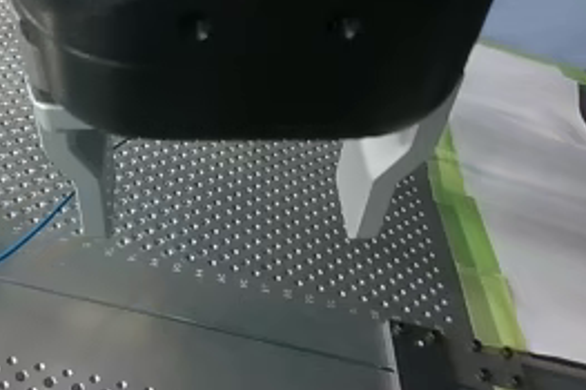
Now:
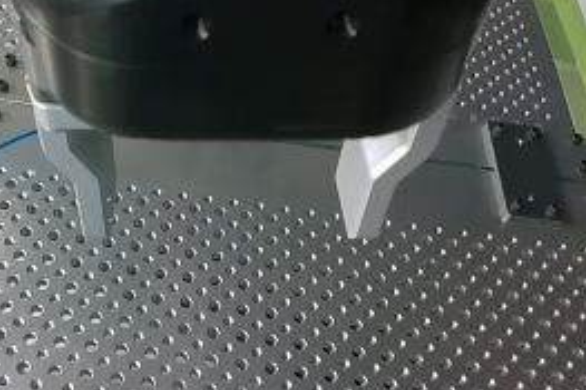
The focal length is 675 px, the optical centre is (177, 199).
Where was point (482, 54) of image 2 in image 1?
[385, 251]
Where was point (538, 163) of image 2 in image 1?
[437, 368]
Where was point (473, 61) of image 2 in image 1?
[376, 256]
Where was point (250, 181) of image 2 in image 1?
[142, 363]
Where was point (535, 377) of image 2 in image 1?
out of view
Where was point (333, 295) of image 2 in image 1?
out of view
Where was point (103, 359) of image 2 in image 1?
out of view
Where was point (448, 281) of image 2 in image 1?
out of view
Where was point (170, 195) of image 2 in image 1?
[53, 371]
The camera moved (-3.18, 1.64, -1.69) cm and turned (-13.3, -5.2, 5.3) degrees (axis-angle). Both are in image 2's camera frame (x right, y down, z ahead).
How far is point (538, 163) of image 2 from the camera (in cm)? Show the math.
Same point in image 1: (437, 368)
Lens distortion: small
Corrected for the turn = (437, 368) rotated by (13.3, 5.2, -5.3) degrees = (510, 184)
Parallax in x = 510 − 538 = -28 px
Pixels from centre = 510 − 177 = 333 px
Depth = (focal length × move right − pixels from centre × move ahead) ÷ parallax = (675 × (-3.18) − 333 × (-1.69)) ÷ (-28) = (-2146.5 − (-562.77)) ÷ (-28) = -1583.73 ÷ (-28) = 56.6 cm
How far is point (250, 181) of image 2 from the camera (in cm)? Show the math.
Same point in image 1: (142, 363)
Lens distortion: small
Corrected for the turn = (142, 363) rotated by (13.3, 5.2, -5.3) degrees = (211, 203)
Parallax in x = 211 − 250 = -39 px
Pixels from centre = 211 − 177 = 34 px
Depth = (focal length × move right − pixels from centre × move ahead) ÷ parallax = (675 × (-3.18) − 34 × (-1.69)) ÷ (-39) = (-2146.5 − (-57.46)) ÷ (-39) = -2089.04 ÷ (-39) = 53.6 cm
